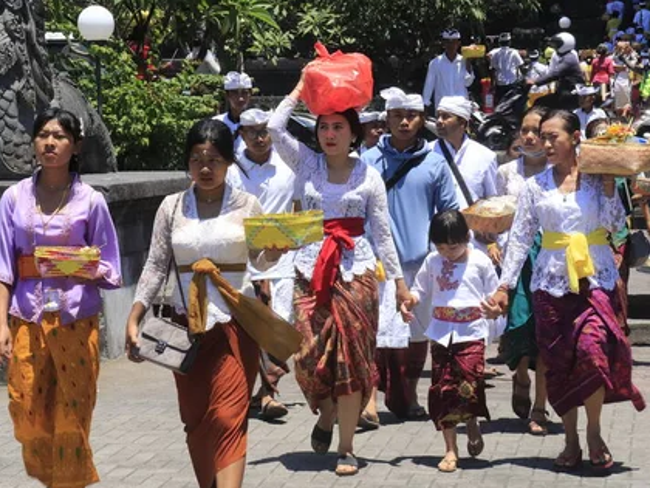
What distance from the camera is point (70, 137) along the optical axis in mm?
7693

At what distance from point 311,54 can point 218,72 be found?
25.2 ft

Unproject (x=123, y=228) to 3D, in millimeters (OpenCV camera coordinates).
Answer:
(-1409, -108, 13127)

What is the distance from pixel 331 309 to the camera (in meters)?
9.14

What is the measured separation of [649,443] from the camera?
964 centimetres

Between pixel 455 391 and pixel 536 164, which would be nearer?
pixel 455 391

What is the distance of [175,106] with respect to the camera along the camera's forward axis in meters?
18.8

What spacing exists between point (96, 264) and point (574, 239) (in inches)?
96.2

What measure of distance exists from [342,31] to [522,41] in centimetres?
575

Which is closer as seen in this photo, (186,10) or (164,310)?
(164,310)

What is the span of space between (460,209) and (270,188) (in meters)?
1.22

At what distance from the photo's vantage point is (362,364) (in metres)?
9.15

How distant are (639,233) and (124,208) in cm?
365

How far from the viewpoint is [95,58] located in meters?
18.4

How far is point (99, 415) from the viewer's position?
10548 millimetres

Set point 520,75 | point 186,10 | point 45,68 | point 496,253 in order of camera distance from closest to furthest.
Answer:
point 496,253, point 45,68, point 186,10, point 520,75

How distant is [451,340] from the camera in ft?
30.2

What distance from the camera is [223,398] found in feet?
24.2

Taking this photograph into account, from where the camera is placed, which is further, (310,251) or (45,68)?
(45,68)

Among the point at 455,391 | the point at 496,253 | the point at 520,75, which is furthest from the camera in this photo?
the point at 520,75

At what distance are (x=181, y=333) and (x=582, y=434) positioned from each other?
3180 mm

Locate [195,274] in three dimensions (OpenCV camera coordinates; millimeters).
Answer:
(-514, 123, 7483)

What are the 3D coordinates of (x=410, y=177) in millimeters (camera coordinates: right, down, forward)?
(466, -361, 10188)
